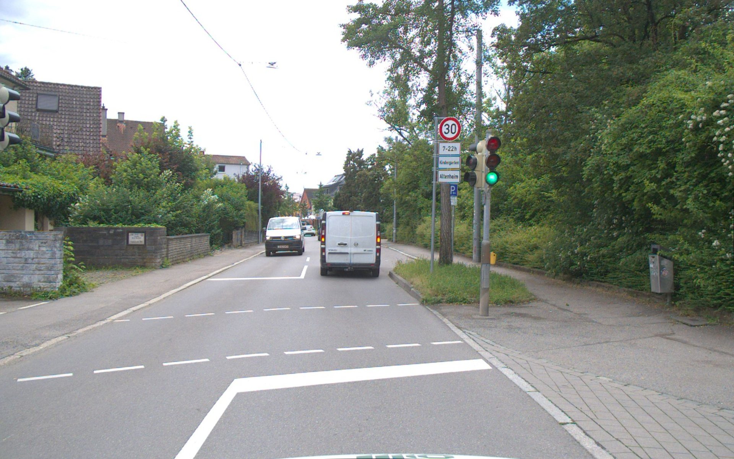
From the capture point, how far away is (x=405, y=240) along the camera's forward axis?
49.0m

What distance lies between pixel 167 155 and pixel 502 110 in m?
23.2

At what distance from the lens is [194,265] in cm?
2304

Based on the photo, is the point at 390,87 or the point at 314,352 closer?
the point at 314,352

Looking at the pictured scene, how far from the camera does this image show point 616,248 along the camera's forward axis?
14098 mm

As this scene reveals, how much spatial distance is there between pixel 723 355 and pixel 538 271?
11.2 meters

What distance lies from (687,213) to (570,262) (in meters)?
4.96

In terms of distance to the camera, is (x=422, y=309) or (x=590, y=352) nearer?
(x=590, y=352)

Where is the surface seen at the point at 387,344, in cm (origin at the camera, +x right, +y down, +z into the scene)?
(20, 152, 831)

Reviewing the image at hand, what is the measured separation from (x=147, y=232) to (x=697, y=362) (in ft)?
55.8

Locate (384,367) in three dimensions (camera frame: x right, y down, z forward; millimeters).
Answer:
(130, 1487, 6785)

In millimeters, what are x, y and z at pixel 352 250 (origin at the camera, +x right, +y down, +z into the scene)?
(-598, 689, 18225)

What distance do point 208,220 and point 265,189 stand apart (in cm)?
1923

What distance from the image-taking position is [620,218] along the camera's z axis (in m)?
14.3

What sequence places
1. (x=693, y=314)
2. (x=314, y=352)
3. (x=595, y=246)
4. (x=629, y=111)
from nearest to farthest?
1. (x=314, y=352)
2. (x=693, y=314)
3. (x=629, y=111)
4. (x=595, y=246)

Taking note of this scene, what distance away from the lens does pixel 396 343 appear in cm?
842

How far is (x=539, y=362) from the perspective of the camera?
23.7 ft

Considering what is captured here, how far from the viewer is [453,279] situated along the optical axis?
13564mm

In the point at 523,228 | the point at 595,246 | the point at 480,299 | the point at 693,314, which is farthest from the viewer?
the point at 523,228

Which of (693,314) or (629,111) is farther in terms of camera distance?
(629,111)

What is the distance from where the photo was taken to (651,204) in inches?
521

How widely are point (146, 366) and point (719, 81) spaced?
9.57 meters

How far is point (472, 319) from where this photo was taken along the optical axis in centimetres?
1065
